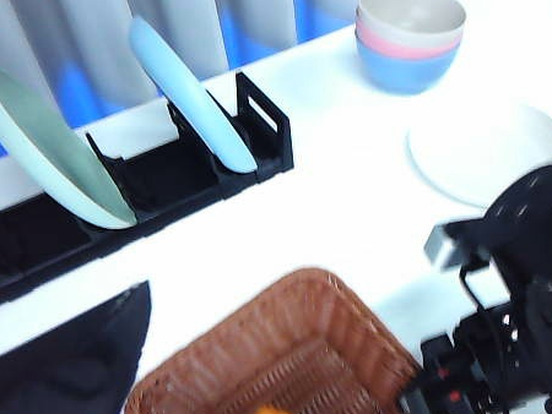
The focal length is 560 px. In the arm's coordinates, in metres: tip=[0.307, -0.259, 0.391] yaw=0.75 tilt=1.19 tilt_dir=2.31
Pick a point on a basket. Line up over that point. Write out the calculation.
Basket: at (297, 346)
Spot straight below the gripper: below the image
Offset right in the image ≈ -0.039 m
Offset up in the image ≈ 0.200 m
Image right, in the arm's axes = (cos(yaw), sin(yaw)) = (cos(0.75), sin(0.75)) = (0.732, 0.682)
Image up, in the arm's axes = (-sin(yaw), cos(yaw)) = (-0.682, 0.732)
Move = offset right * image right + offset up * image up = -0.039 * (0.732, 0.682) + 0.200 * (-0.682, 0.732) = (-0.165, 0.120) m
New position = tip + move = (0.307, -0.259) + (-0.165, 0.120) = (0.142, -0.139) m
Length of the move = sqrt((-0.165)^2 + 0.120^2) = 0.204 m
Already lined up (within 0.02 m)? 0.204 >= 0.02, so no
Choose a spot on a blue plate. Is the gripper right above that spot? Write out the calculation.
Blue plate: at (191, 93)
Spot straight below the gripper: below the image
Offset right in the image ≈ -0.137 m
Offset up in the image ≈ 0.366 m
Image right, in the arm's axes = (cos(yaw), sin(yaw)) = (cos(0.75), sin(0.75)) = (0.732, 0.682)
Image up, in the arm's axes = (-sin(yaw), cos(yaw)) = (-0.682, 0.732)
Move = offset right * image right + offset up * image up = -0.137 * (0.732, 0.682) + 0.366 * (-0.682, 0.732) = (-0.350, 0.174) m
New position = tip + move = (0.307, -0.259) + (-0.350, 0.174) = (-0.043, -0.085) m
Length of the move = sqrt((-0.350)^2 + 0.174^2) = 0.391 m
Lined up (within 0.02 m)? 0.391 >= 0.02, so no
